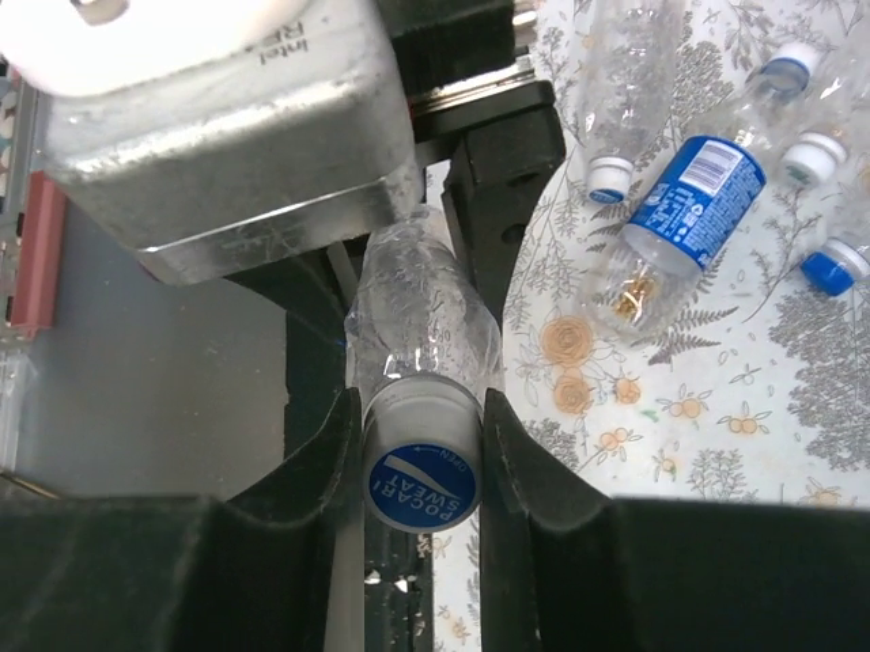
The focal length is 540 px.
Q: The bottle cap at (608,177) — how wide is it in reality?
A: Approximately 30 millimetres.
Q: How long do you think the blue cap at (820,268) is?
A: Approximately 29 millimetres.
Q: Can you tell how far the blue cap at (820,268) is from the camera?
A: Approximately 333 millimetres.
